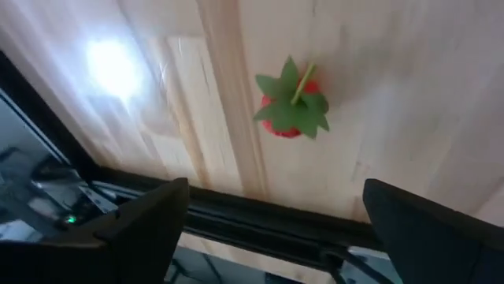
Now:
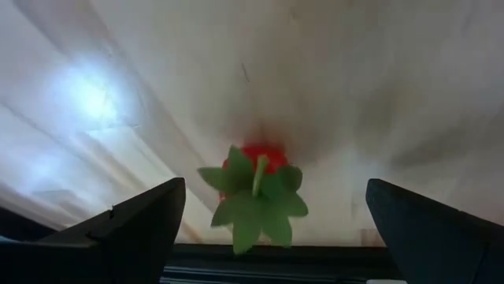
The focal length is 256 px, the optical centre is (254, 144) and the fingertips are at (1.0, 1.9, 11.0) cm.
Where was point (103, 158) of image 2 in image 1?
[168, 72]
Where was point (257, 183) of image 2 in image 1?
[300, 89]
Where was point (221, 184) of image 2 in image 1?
[269, 91]
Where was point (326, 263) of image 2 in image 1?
[314, 226]
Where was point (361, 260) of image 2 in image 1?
[347, 229]
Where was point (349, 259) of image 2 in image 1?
[336, 227]
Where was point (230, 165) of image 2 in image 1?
[282, 75]
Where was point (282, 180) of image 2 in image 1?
[315, 101]
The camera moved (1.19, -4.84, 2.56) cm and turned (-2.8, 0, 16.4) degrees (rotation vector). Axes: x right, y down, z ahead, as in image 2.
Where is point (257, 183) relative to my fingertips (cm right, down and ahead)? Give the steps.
Same point in image 1: (300, 89)
Lens distortion: small
Corrected for the turn = (300, 89) rotated by (2.8, 0, -16.4) degrees = (281, 65)
Shift in y = 65 - 183 = -118 px
Pixels from centre = 65 - 144 = -79 px
Depth = (focal length * move down - pixels from centre * move ahead) / shift = (256 * (-4.84) - (-79) * 2.56) / (-118) = (-1239.04 - (-202.24)) / (-118) = -1036.8 / (-118) = 8.8 cm
Right of the camera = (x - centre x) * depth / focal length = (257 - 254) * 8.8 / 256 = 0.1 cm
Down from the camera = (y - centre y) * depth / focal length = (183 - 144) * 8.8 / 256 = 1.3 cm
Offset = (right, down, depth) - fingertips = (0.1, 1.3, 8.8) - (1.0, 1.9, 11.0) = (-0.9, -0.6, -2.2) cm
Would the fingertips close on that exact spot? maybe
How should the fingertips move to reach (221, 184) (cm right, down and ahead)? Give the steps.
Same point in image 1: (269, 91)
Lens distortion: small
Corrected for the turn = (269, 91) rotated by (2.8, 0, -16.4) degrees = (252, 76)
Shift in y = 76 - 184 = -108 px
Pixels from centre = 76 - 144 = -68 px
Depth = (focal length * move down - pixels from centre * move ahead) / shift = (256 * (-4.84) - (-68) * 2.56) / (-108) = (-1239.04 - (-174.08)) / (-108) = -1064.96 / (-108) = 9.9 cm
Right of the camera = (x - centre x) * depth / focal length = (221 - 254) * 9.9 / 256 = -1.3 cm
Down from the camera = (y - centre y) * depth / focal length = (184 - 144) * 9.9 / 256 = 1.5 cm
Offset = (right, down, depth) - fingertips = (-1.3, 1.5, 9.9) - (1.0, 1.9, 11.0) = (-2.3, -0.4, -1.1) cm
Would the fingertips close on that exact spot? maybe
